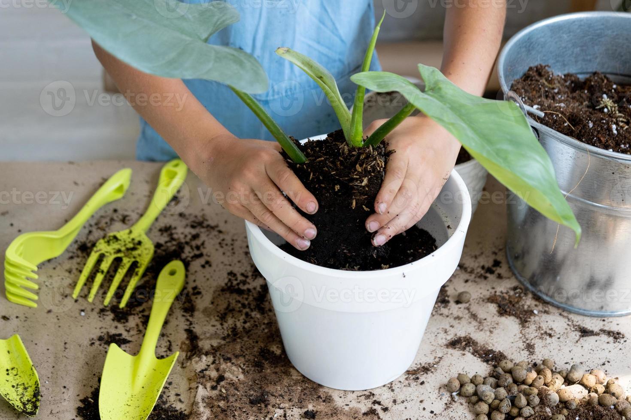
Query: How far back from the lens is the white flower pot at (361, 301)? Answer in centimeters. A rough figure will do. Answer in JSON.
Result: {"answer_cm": 70}
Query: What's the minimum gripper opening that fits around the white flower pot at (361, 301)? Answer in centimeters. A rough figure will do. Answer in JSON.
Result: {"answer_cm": 18}
